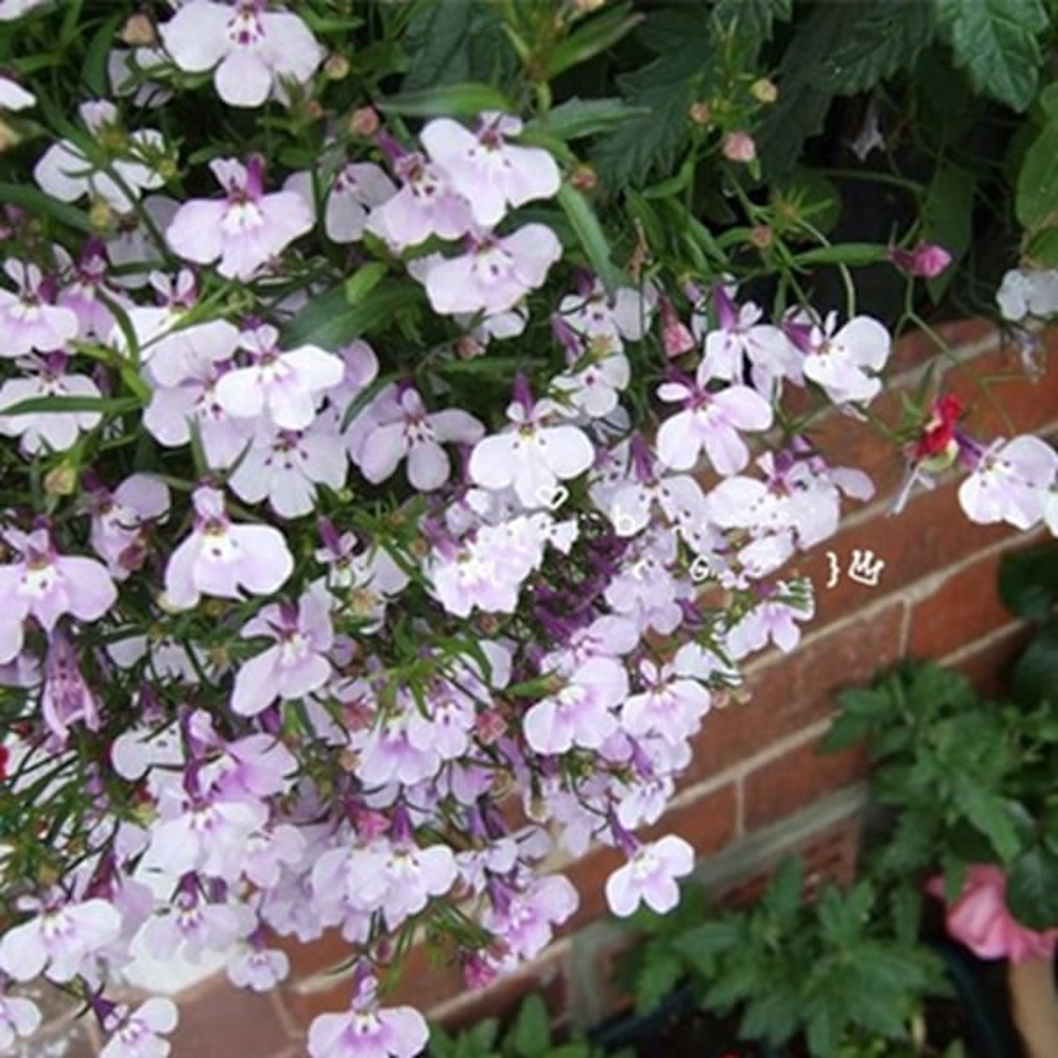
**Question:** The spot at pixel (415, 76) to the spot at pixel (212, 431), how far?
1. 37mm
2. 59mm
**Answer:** 2

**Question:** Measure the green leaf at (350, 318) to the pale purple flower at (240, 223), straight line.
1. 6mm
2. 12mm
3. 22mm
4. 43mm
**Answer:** 3

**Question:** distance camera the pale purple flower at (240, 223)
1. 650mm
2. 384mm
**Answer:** 2

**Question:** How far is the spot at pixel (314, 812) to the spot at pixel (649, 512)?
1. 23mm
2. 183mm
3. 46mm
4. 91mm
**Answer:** 4

